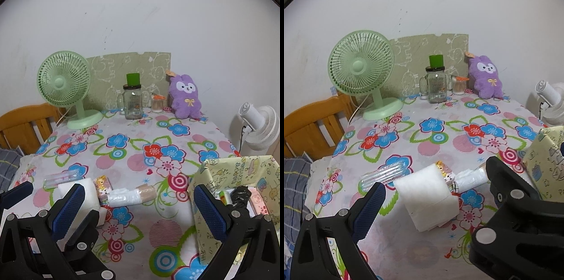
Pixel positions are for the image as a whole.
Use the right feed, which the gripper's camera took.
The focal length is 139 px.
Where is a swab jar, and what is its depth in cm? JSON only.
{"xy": [458, 86], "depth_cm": 54.9}
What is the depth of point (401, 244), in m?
0.17
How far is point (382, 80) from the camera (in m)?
0.37
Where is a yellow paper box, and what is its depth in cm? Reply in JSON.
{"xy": [554, 168], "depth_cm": 15.9}
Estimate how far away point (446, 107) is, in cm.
48.4
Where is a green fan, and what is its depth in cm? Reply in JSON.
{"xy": [363, 73], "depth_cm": 31.4}
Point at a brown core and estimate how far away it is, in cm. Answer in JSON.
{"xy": [471, 179], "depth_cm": 22.5}
